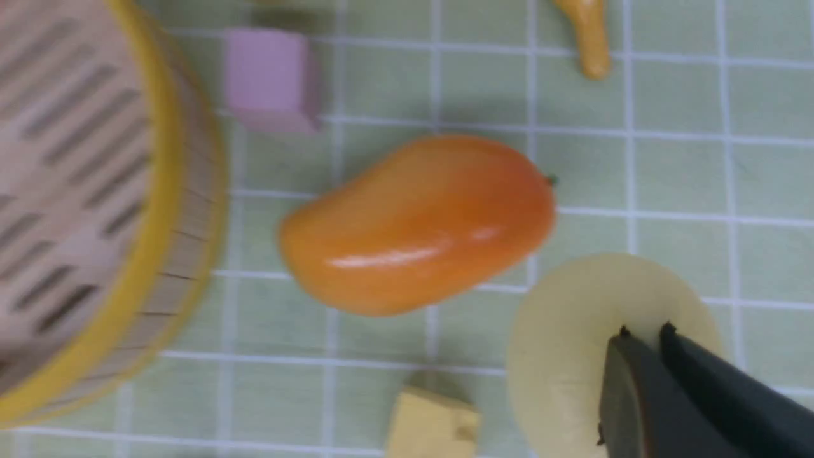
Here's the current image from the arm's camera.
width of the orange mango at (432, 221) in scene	6.3 centimeters
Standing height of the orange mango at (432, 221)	5.7 centimeters
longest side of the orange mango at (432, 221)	10.9 centimeters
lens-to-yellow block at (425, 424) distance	23.9 centimeters
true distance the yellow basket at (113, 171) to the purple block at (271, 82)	8.2 centimeters
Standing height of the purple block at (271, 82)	3.7 centimeters
